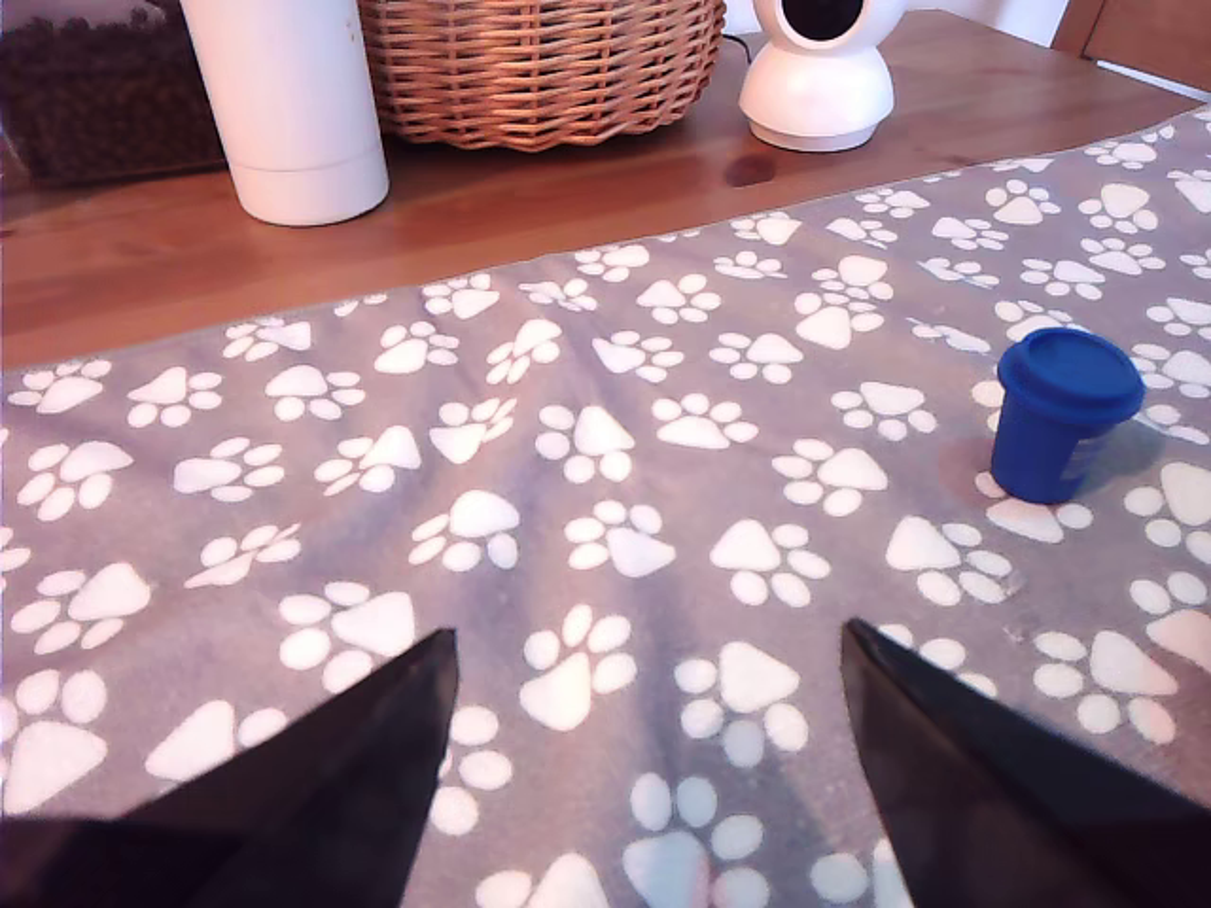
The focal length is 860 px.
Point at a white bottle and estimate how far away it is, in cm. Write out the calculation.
Location: (288, 104)
Edge pixels: (215, 119), (371, 91)
Apparent size = sqrt((371 - 215)^2 + (119 - 91)^2) = 158 px
True size ≈ 6.8 cm
Distance = focal length * true size / apparent size = 860 * 6.8 / 158 = 37.0 cm
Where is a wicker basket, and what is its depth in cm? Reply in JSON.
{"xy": [549, 67], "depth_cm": 42.3}
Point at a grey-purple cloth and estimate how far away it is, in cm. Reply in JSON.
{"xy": [625, 473], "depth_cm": 26.7}
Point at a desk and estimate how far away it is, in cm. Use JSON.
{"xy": [568, 209], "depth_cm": 41.6}
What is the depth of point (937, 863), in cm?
10.1
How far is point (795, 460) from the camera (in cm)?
27.1
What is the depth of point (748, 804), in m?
0.186
